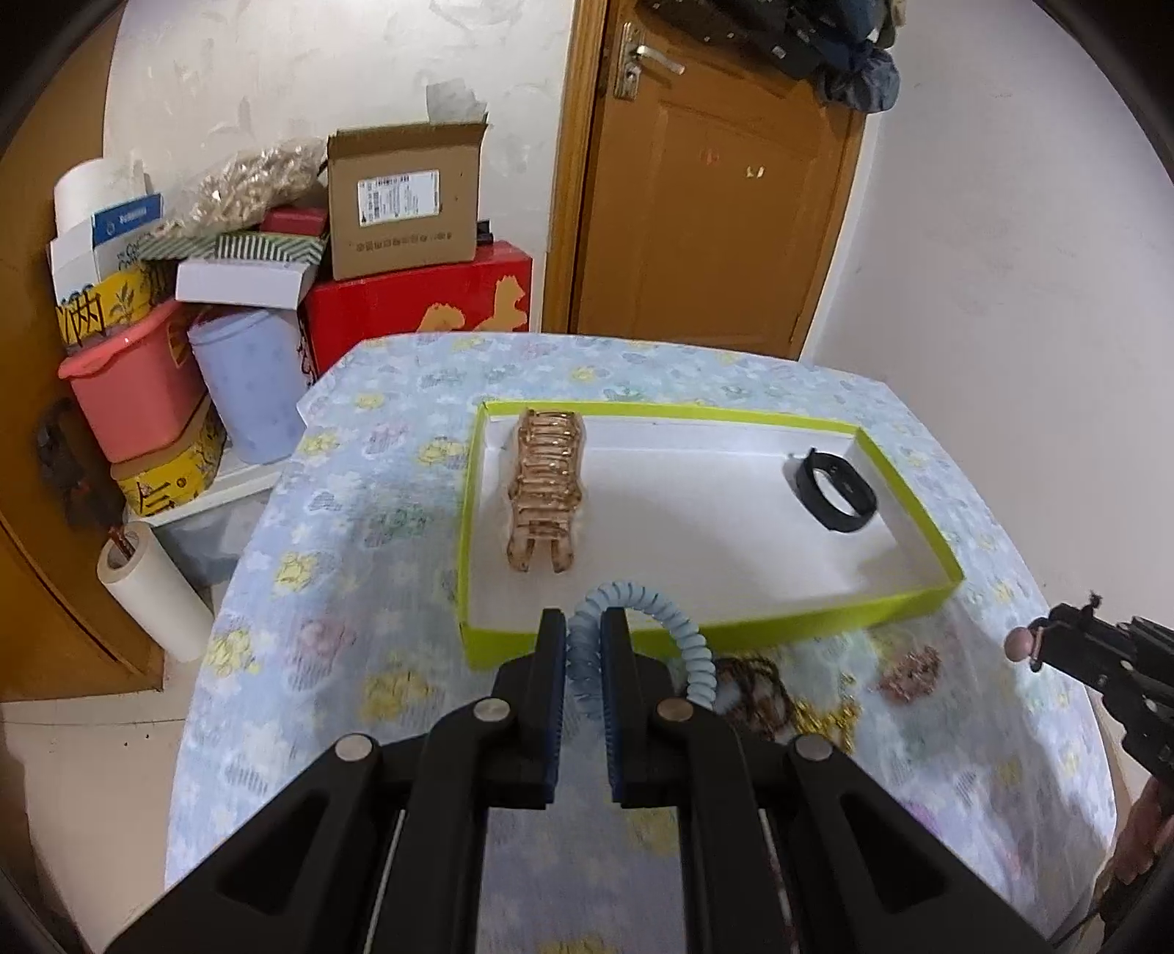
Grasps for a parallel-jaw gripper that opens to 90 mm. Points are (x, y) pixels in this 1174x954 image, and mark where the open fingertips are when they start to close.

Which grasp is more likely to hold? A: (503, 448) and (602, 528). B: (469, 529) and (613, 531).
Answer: A

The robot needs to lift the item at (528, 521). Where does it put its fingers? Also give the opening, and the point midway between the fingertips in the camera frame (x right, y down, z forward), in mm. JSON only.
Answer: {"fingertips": [[488, 495], [598, 503]], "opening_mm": 56, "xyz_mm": [-19, -2, 226]}

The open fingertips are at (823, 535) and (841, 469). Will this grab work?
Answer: Yes

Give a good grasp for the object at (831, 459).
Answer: [[783, 466], [880, 532]]

